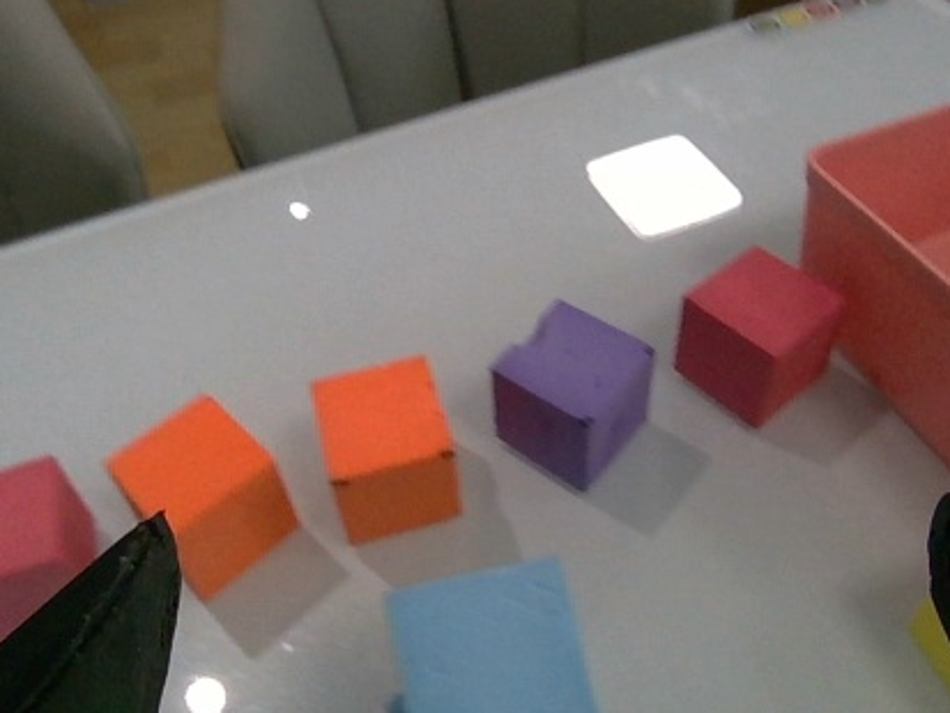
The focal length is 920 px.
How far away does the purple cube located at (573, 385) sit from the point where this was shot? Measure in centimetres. 43.9
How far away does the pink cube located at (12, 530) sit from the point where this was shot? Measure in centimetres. 40.3
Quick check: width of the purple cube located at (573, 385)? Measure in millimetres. 79
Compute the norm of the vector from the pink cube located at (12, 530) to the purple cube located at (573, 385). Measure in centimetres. 26.2
